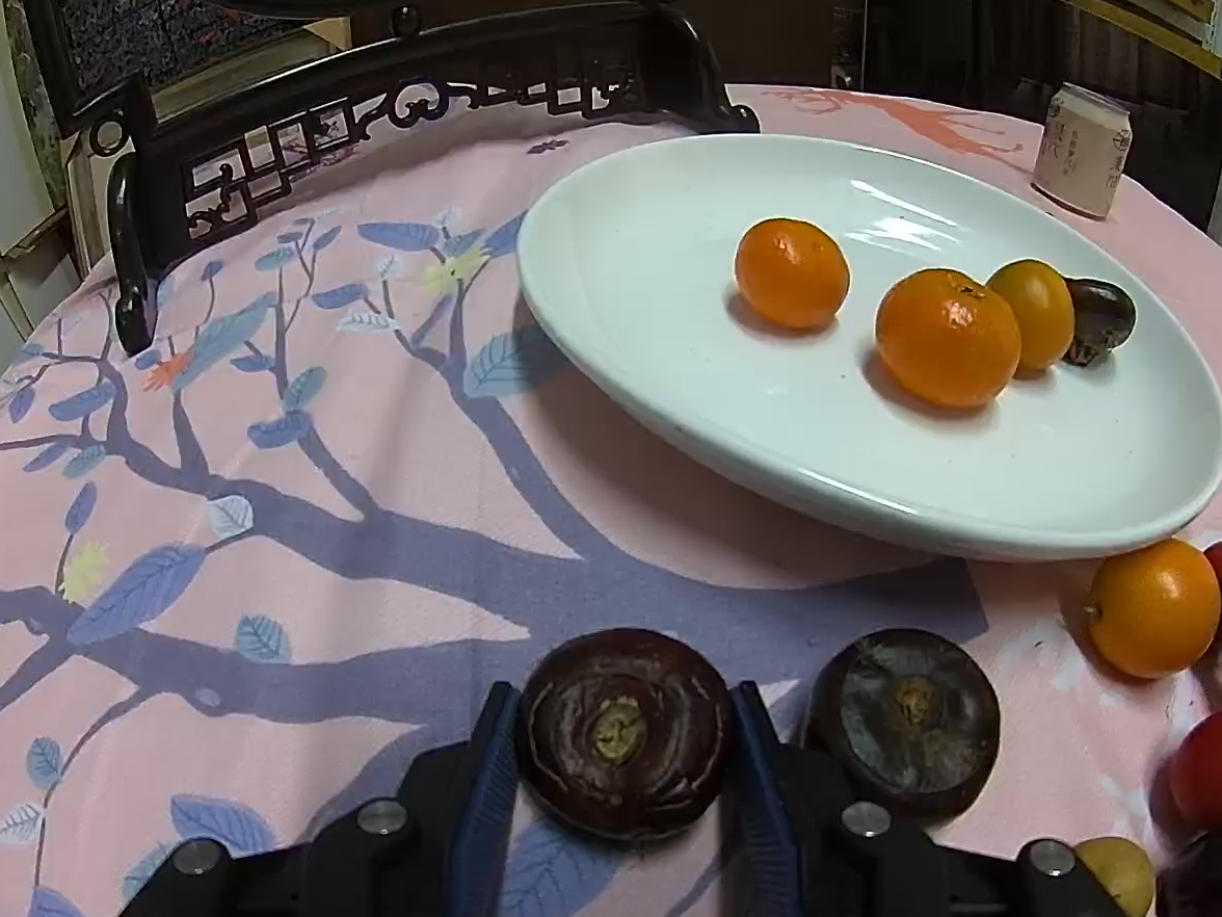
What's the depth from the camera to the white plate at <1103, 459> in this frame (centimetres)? It's 16.3cm away.
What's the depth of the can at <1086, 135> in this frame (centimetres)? It's 27.9cm away.
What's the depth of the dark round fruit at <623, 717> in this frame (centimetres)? It's 10.8cm away.
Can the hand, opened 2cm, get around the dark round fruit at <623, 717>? No
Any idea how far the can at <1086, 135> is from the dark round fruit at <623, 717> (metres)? Looks like 0.465m.
